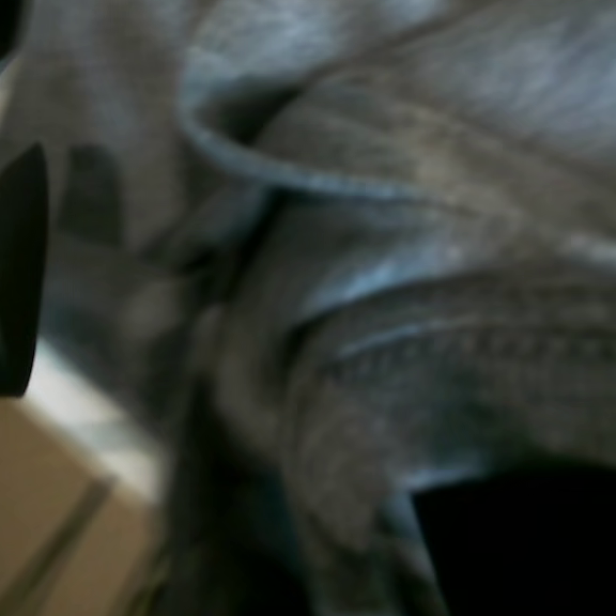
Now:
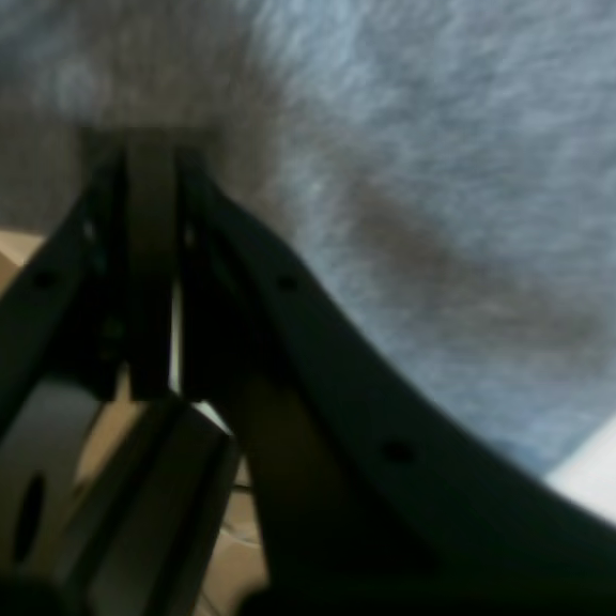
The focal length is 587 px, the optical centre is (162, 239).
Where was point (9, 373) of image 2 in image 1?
on the gripper
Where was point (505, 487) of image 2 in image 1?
on the gripper
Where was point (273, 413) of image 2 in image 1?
on the gripper
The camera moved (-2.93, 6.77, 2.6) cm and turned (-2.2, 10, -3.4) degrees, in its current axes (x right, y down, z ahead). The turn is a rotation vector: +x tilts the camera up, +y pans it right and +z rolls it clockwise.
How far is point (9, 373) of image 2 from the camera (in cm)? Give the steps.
Same point in image 1: it moves with the camera, so can't triangulate
Depth by eye ≈ 6.8 cm
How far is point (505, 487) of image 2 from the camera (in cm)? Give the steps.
Same point in image 1: it moves with the camera, so can't triangulate
Depth by eye ≈ 5.4 cm
